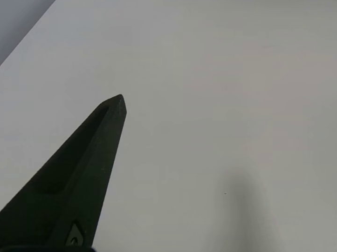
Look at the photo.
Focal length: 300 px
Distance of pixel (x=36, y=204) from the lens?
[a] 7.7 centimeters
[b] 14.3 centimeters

[a] 7.7 centimeters

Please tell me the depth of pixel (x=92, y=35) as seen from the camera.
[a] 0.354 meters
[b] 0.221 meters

[a] 0.354 meters

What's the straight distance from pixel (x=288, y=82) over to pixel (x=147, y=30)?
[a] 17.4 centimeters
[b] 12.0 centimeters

[a] 17.4 centimeters

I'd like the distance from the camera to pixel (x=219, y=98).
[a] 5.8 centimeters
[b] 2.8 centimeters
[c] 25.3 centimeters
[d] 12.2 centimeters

[c] 25.3 centimeters

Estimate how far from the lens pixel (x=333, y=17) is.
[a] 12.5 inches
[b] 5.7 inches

[a] 12.5 inches

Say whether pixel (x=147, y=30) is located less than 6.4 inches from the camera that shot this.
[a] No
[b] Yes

[a] No

